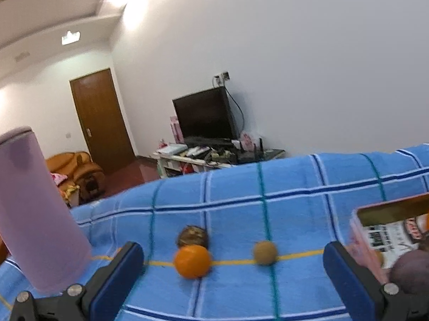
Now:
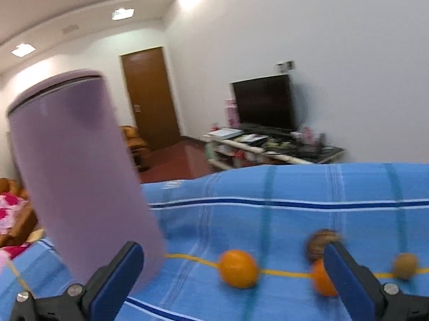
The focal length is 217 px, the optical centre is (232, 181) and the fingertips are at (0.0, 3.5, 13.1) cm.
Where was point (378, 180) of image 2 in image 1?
[248, 179]
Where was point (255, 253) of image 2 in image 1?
[146, 250]
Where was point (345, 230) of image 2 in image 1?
[210, 225]
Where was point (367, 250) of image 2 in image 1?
[233, 241]
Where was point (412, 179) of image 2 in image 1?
[281, 173]
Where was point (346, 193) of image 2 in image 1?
[212, 194]
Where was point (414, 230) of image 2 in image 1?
[280, 219]
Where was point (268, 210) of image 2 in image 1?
[153, 215]
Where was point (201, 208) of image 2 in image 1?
[112, 220]
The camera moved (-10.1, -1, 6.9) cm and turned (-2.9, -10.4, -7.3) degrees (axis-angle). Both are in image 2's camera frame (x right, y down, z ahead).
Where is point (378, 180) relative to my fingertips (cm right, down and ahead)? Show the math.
Match in image 1: (248, 179)
Lens distortion: too large to triangulate
Estimated depth ≈ 21.4 cm
Right of the camera ≈ 17.3 cm
Down from the camera ≈ -0.1 cm
Offset = (right, down, depth) - fingertips = (17.3, -0.1, 21.4) - (0.0, 3.5, 13.1) = (17.3, -3.6, 8.3) cm
Is that point where the fingertips would close? no
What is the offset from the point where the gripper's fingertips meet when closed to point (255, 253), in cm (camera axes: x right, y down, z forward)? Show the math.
Match in image 1: (146, 250)
Lens distortion: too large to triangulate
Estimated depth ≈ 22.4 cm
Right of the camera ≈ 2.5 cm
Down from the camera ≈ 7.8 cm
Offset = (right, down, depth) - fingertips = (2.5, 7.8, 22.4) - (0.0, 3.5, 13.1) = (2.5, 4.3, 9.3) cm
Is that point where the fingertips would close? no
